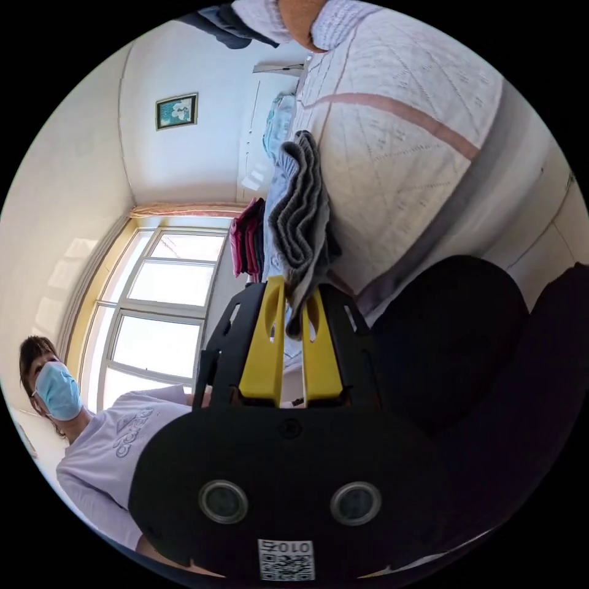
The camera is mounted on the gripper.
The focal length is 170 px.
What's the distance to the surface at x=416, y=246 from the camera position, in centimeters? 12.9 centimeters
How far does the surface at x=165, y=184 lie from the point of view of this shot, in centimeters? 184.4 centimeters
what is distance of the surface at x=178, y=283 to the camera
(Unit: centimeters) 192.1 centimeters
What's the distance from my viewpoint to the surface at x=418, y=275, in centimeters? 15.4 centimeters
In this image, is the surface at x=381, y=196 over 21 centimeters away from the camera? No
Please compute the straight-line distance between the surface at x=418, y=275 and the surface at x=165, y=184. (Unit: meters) 3.264 meters
